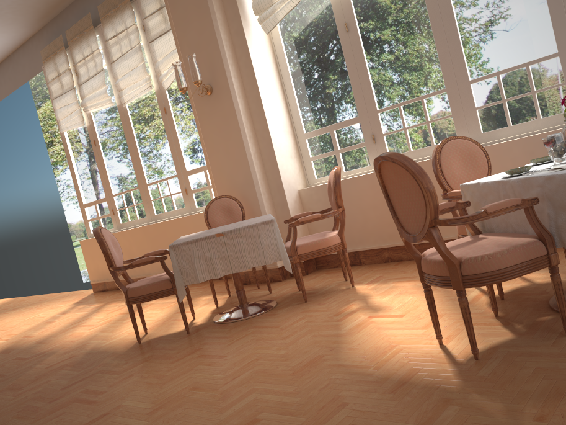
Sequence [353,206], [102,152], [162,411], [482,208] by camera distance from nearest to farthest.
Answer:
[482,208], [162,411], [353,206], [102,152]

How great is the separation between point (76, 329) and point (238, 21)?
3.38 meters

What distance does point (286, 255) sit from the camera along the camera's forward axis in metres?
3.91

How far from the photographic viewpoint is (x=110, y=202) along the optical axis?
773cm

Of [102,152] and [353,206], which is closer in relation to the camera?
[353,206]

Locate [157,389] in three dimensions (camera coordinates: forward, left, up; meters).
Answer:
(2.95, 0.67, -0.95)

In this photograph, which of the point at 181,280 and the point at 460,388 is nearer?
the point at 460,388

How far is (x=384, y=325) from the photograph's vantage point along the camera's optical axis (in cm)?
308

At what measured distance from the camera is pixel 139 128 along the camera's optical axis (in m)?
6.98

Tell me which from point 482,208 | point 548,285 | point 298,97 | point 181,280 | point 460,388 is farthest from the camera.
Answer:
point 298,97

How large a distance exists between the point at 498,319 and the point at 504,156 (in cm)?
170

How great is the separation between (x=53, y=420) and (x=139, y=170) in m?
4.62

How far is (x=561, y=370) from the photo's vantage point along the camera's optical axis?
2.01 m

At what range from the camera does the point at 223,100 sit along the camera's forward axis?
206 inches

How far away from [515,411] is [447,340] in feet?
2.60

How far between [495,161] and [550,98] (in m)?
0.56

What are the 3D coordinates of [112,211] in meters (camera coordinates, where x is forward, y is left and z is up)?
(7.72, 2.40, 0.02)

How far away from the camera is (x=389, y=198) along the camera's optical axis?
8.32 ft

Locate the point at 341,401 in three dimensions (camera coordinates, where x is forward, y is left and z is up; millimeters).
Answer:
(2224, -235, -763)

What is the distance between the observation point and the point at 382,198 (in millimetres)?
4738

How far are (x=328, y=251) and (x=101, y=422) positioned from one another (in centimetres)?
201

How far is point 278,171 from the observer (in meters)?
5.16
